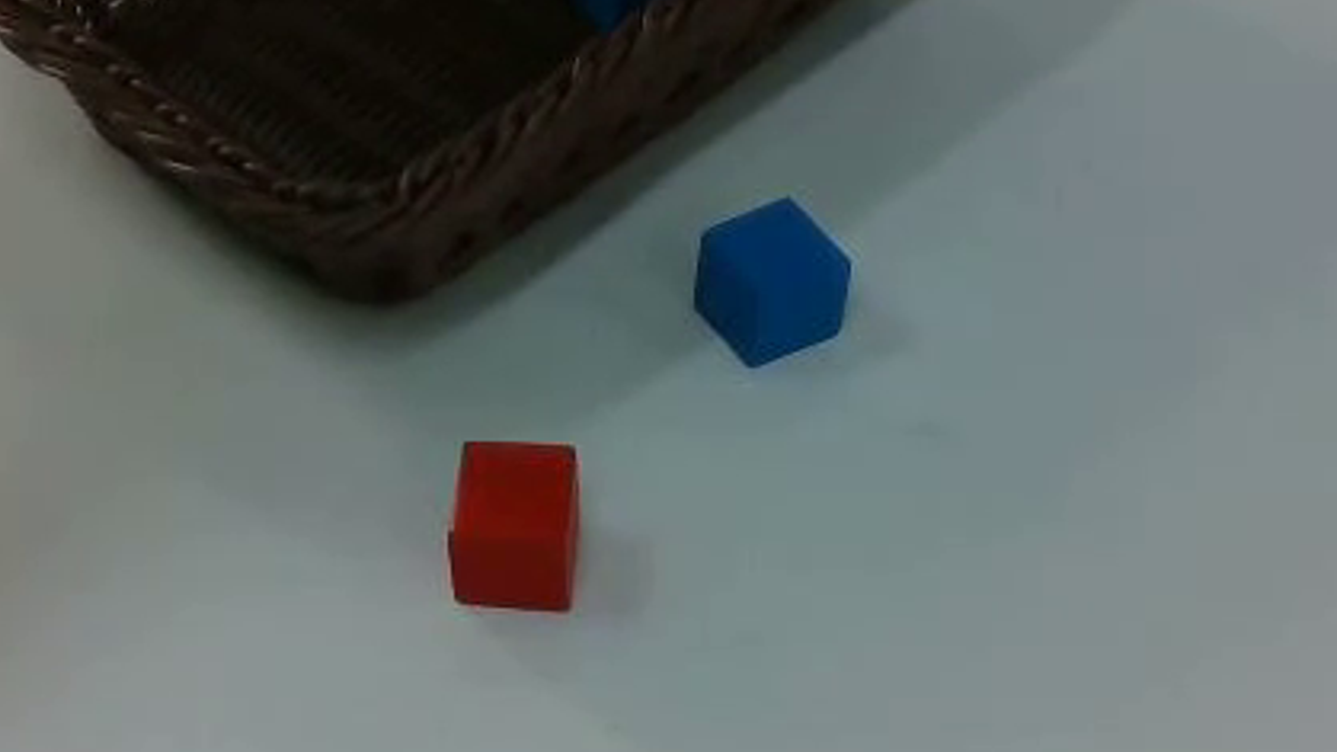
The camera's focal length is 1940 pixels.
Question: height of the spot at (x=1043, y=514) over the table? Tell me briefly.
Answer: Its height is 0.0 inches.

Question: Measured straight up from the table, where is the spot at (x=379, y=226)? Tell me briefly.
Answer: It's 2.2 inches up.

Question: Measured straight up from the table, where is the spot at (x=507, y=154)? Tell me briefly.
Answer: Its height is 2.4 inches.

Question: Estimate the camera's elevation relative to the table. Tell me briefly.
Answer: The camera is at 15.2 inches.

